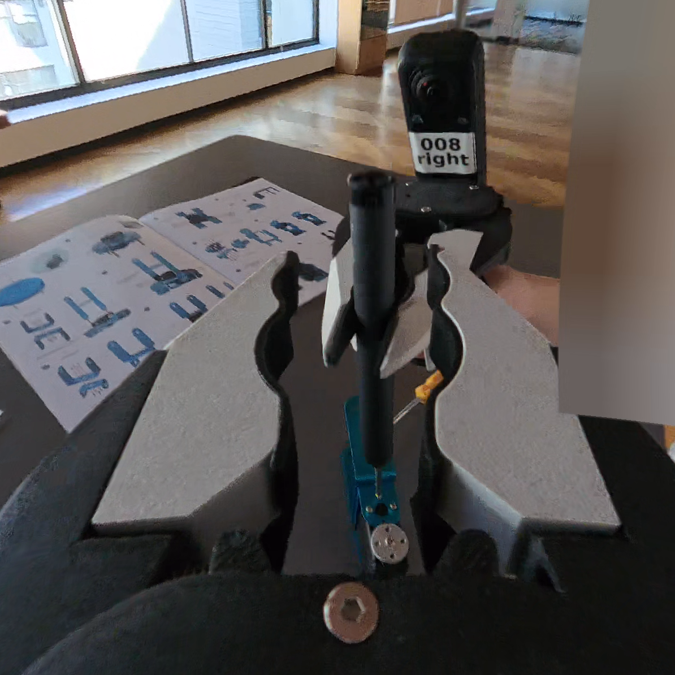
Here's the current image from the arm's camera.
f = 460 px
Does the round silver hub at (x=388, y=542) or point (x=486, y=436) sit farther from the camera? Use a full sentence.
Comparing point (x=486, y=436) and the round silver hub at (x=388, y=542), the more distant object is the round silver hub at (x=388, y=542).
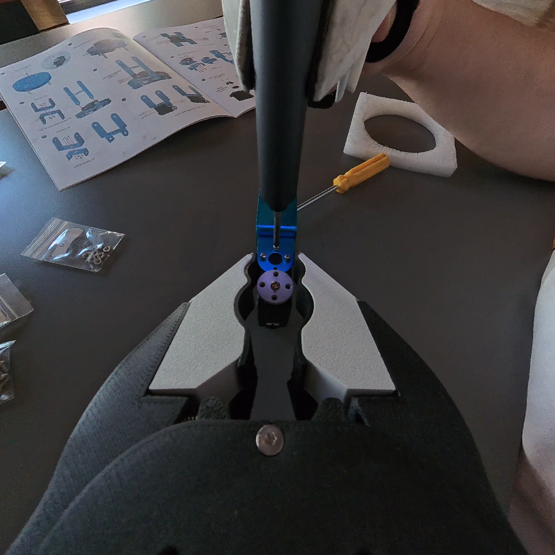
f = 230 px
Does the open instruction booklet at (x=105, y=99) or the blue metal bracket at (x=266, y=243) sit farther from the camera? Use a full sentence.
Comparing the blue metal bracket at (x=266, y=243) and the open instruction booklet at (x=105, y=99), the more distant object is the open instruction booklet.
